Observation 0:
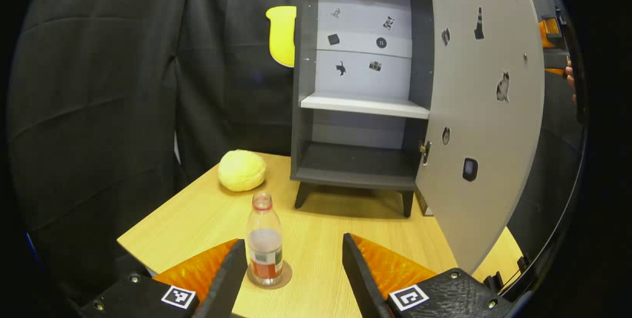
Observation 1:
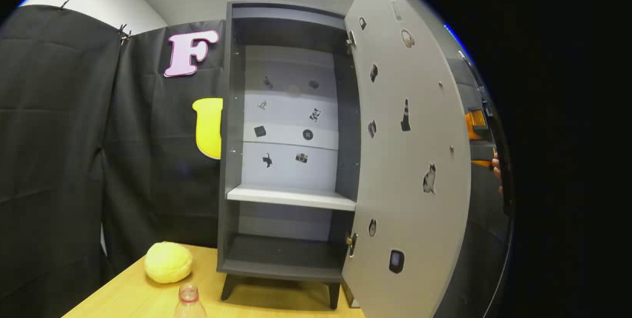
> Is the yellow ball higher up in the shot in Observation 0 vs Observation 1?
yes
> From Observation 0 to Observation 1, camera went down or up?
up
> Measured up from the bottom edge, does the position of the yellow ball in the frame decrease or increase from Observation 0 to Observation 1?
decrease
